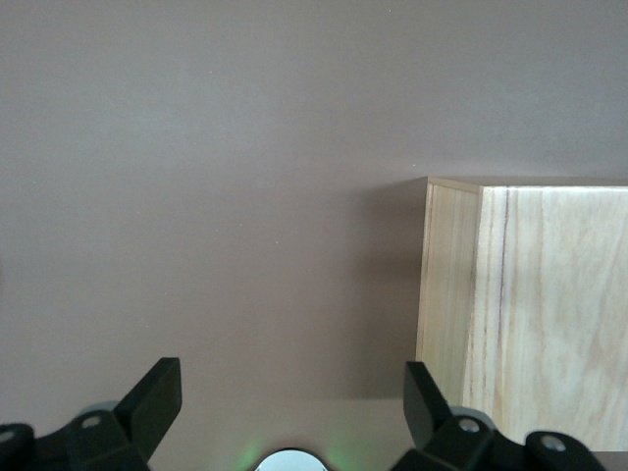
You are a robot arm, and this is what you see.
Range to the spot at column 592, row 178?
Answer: Around 62.9 cm
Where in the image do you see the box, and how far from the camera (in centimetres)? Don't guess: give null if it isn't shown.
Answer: column 530, row 314, 45.1 cm
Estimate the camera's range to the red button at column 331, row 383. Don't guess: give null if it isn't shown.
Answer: null
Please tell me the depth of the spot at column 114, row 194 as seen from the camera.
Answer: Around 62.3 cm
